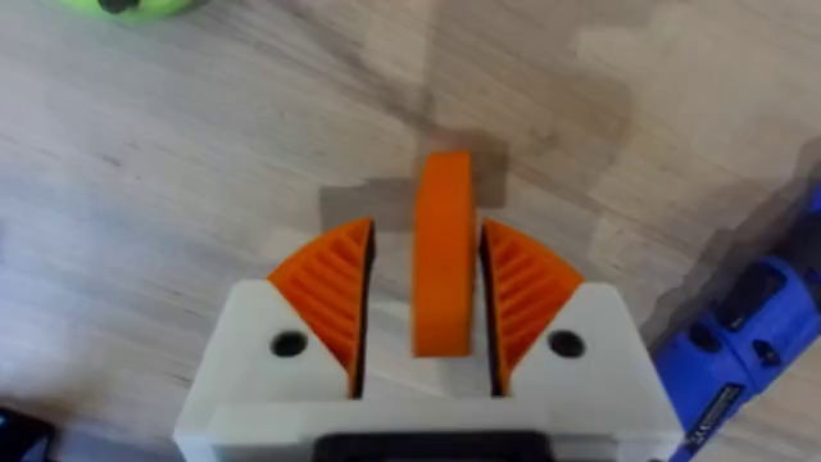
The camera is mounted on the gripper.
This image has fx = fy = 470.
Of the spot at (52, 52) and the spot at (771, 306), the spot at (771, 306) is higher.
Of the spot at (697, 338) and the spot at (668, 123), the spot at (697, 338) is higher.
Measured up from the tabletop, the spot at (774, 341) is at 4.0 cm.
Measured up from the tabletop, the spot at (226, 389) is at 14.9 cm.
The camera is 21.4 cm above the tabletop.
